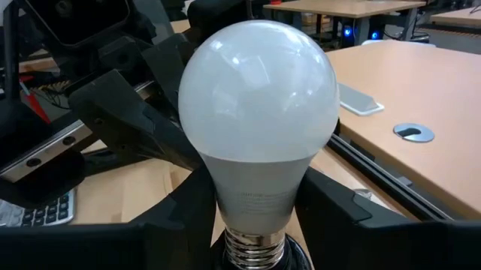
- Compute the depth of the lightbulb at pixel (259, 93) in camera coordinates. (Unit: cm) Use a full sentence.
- The z-distance from the camera to the lightbulb at pixel (259, 93) is 6.9 centimeters.
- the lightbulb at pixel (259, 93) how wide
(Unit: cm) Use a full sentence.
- The width across the lightbulb at pixel (259, 93) works out to 4.9 centimeters.
